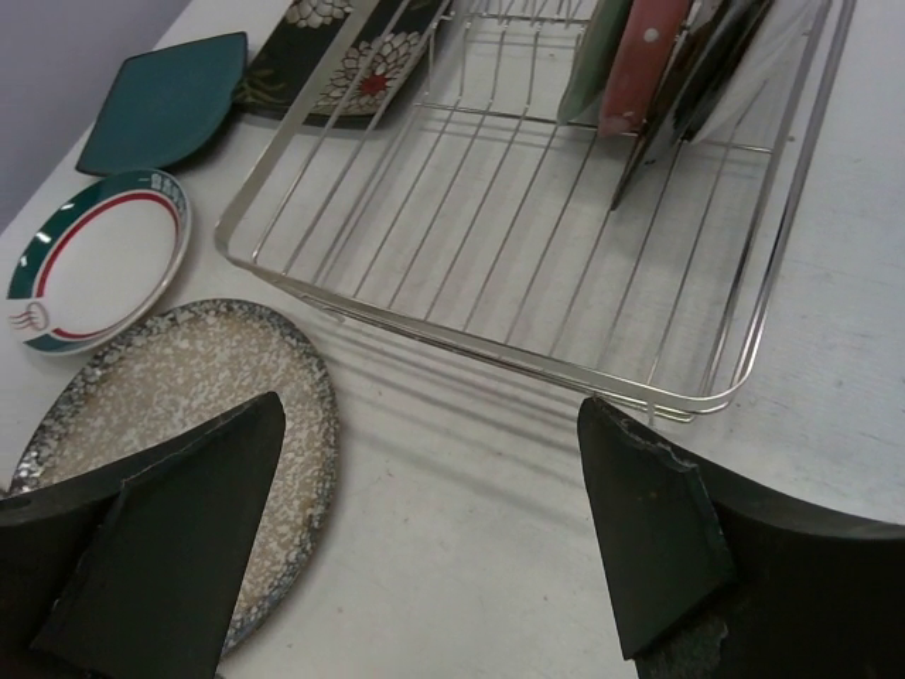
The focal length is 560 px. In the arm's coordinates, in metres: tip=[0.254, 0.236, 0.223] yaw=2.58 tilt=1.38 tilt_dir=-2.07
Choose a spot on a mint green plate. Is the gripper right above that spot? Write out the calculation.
Mint green plate: at (601, 38)
Going straight down, the gripper lands at: (545, 532)
Error right in the image ≈ 0.068 m
Error up in the image ≈ 0.227 m
Image right, in the arm's axes = (cos(yaw), sin(yaw)) = (cos(2.58), sin(2.58)) = (-0.846, 0.533)
Image up, in the arm's axes = (-sin(yaw), cos(yaw)) = (-0.533, -0.846)
Move = error right × image right + error up × image up = 0.068 × (-0.846, 0.533) + 0.227 × (-0.533, -0.846) = (-0.179, -0.156) m
New position = tip + move = (0.254, 0.236) + (-0.179, -0.156) = (0.075, 0.080) m
Distance to move = √((-0.179)² + (-0.156)²) = 0.237 m
Lined up (within 0.02 m)? 0.237 ≥ 0.02, so no
